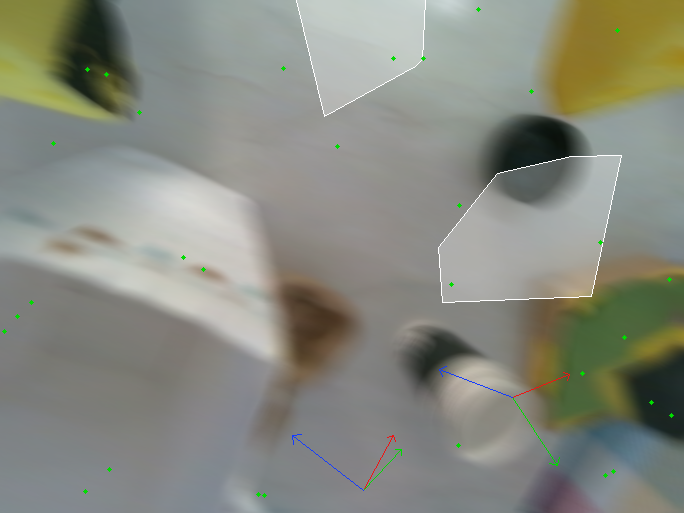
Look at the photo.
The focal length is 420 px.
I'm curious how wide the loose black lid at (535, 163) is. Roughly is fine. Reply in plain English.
Maybe 9 cm.
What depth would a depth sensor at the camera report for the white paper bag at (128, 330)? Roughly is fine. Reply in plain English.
40 cm, roughly.
